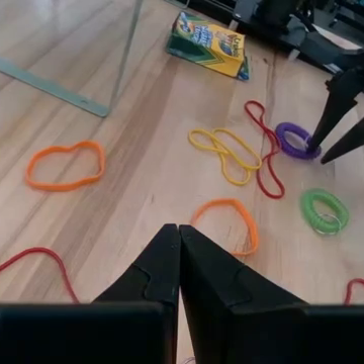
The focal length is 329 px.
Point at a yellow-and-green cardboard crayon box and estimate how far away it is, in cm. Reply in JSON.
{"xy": [207, 41], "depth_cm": 42.7}
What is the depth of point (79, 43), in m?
0.38
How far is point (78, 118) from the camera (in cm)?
30.6
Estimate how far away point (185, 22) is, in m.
0.43
